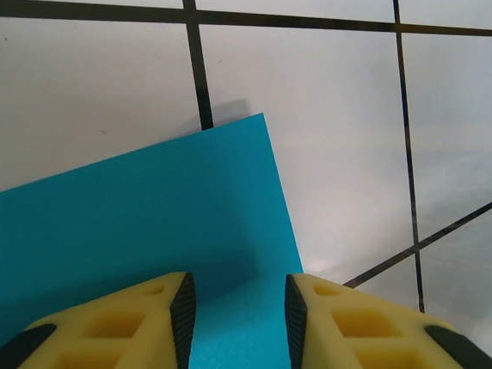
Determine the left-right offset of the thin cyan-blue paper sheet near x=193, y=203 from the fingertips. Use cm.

Left by 1.3 centimeters.

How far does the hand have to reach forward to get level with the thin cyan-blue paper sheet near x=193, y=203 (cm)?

1.3 centimeters.

